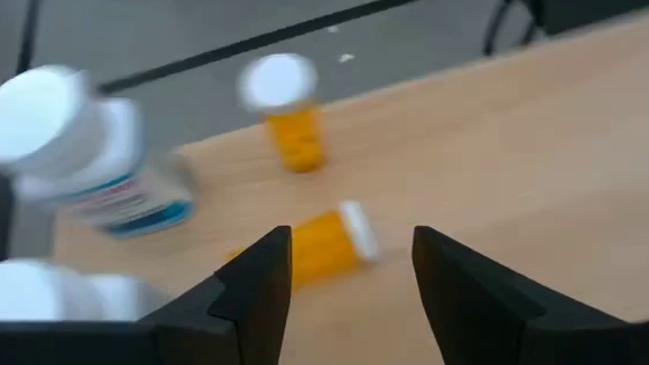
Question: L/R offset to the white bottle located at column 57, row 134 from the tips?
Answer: 9.5 cm left.

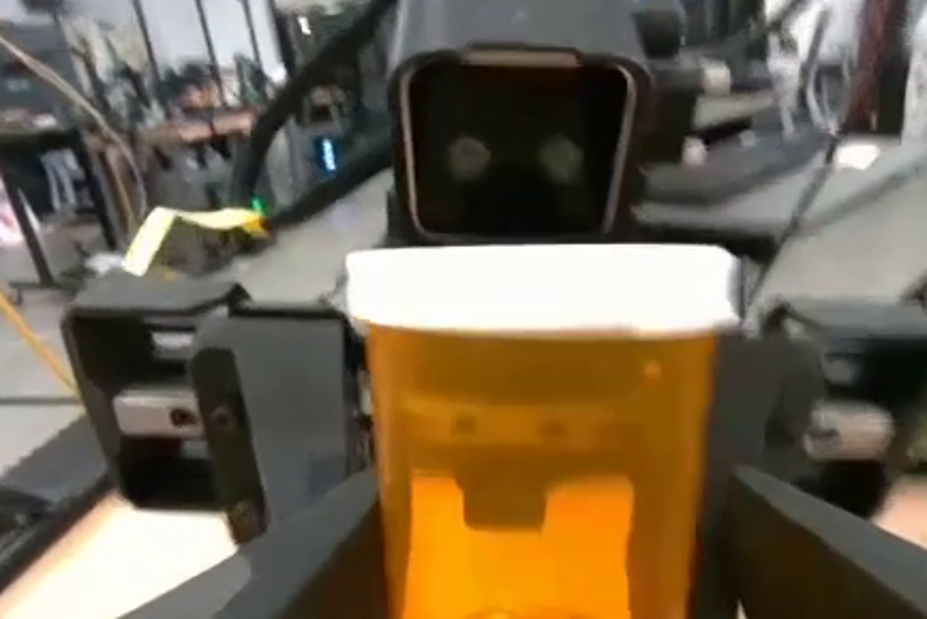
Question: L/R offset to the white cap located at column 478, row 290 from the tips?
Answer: 1.2 cm left.

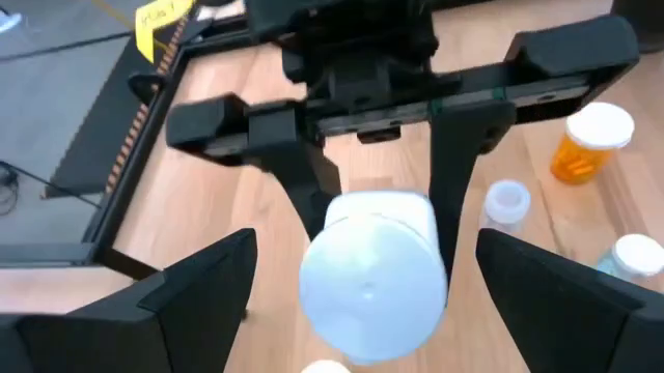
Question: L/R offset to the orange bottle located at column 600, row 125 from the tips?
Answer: 20.3 cm right.

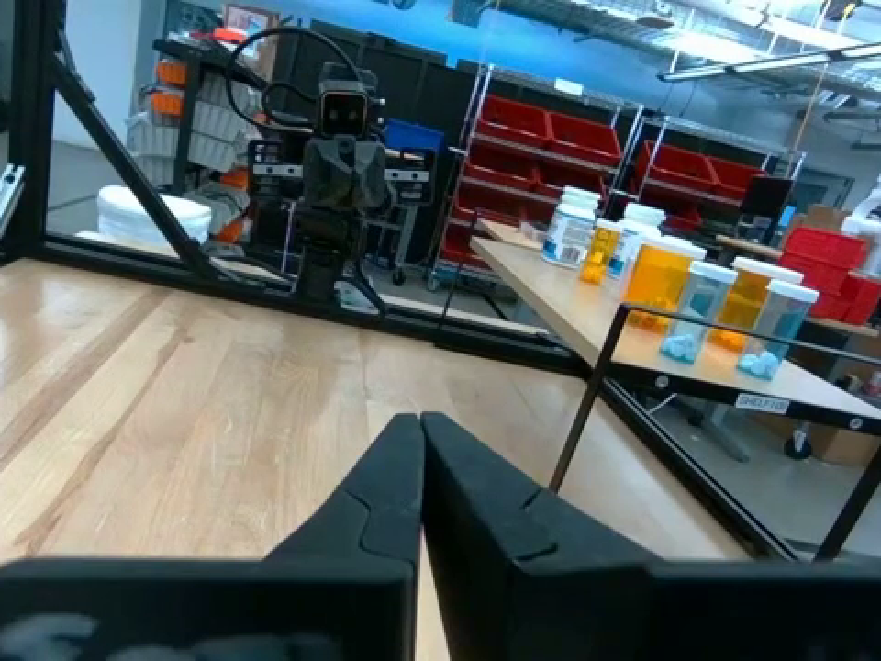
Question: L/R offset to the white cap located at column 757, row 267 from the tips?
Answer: 28.7 cm right.

